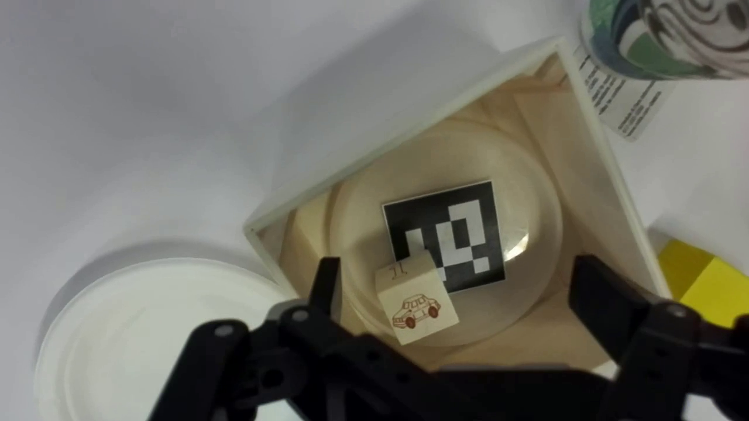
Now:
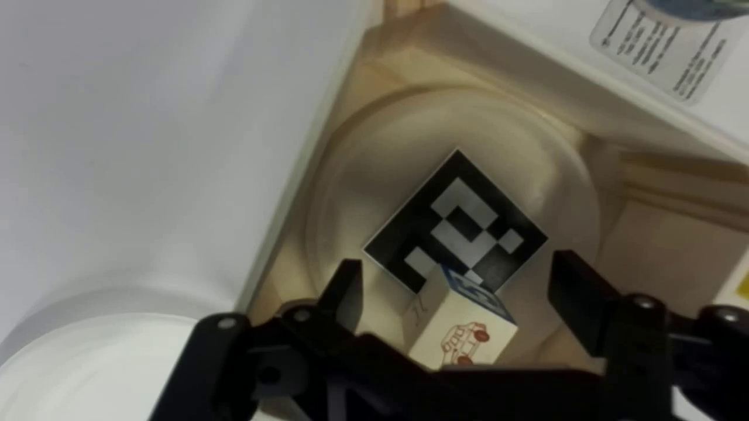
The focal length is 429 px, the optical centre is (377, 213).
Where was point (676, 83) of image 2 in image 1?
[620, 123]
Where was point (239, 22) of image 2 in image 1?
[278, 52]
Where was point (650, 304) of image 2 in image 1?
on the gripper
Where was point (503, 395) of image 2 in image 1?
on the gripper
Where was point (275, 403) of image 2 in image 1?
on the gripper
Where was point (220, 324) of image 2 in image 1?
on the gripper
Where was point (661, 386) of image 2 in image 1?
on the gripper
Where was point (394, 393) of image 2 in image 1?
on the gripper
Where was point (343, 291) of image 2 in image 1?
on the gripper
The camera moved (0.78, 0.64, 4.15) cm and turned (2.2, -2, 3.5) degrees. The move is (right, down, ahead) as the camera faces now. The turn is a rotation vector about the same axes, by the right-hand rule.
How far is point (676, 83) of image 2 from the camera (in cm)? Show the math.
In image 1: (620, 123)
Lens distortion: small
Without the rotation = (620, 123) rotated by (-2.2, 2, -3.5) degrees = (633, 123)
Parallax in x = 633 - 676 = -43 px
Pixels from centre = 633 - 377 = 256 px
Depth = (focal length * move right - pixels from centre * move ahead) / parallax = (429 * 0.78 - 256 * 4.15) / (-43) = (334.62 - 1062.4) / (-43) = -727.78 / (-43) = 16.9 cm
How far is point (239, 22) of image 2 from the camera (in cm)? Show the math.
In image 1: (278, 52)
Lens distortion: small
Without the rotation = (278, 52) rotated by (-2.2, 2, -3.5) degrees = (286, 77)
Parallax in y = 77 - 22 = 55 px
Pixels from centre = 77 - 213 = -136 px
Depth = (focal length * move down - pixels from centre * move ahead) / parallax = (429 * 0.64 - (-136) * 4.15) / 55 = (274.56 - (-564.4)) / 55 = 838.96 / 55 = 15.3 cm
